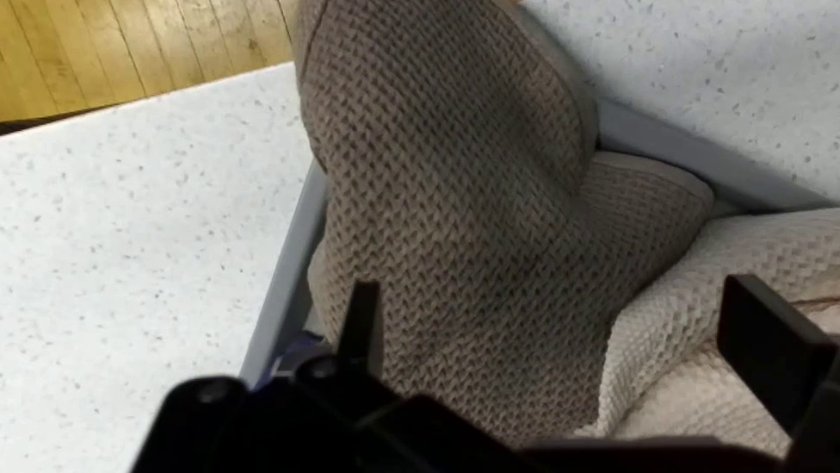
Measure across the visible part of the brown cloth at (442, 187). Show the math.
True span ~ 16.5 cm
Opposite edges: (296, 42), (605, 348)
Apparent span = sqrt((605 - 296)**2 + (348 - 42)**2) = 435 px
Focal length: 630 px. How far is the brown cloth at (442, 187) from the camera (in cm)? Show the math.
Depth = focal length * true span / apparent span = 630 * 16.5 / 435 = 23.9 cm
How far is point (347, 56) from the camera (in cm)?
21.7
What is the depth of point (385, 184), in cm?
21.2
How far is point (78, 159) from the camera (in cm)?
29.0
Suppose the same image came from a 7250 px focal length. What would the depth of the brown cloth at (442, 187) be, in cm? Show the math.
Depth = focal length * true span / apparent span = 7250 * 16.5 / 435 = 275.0 cm
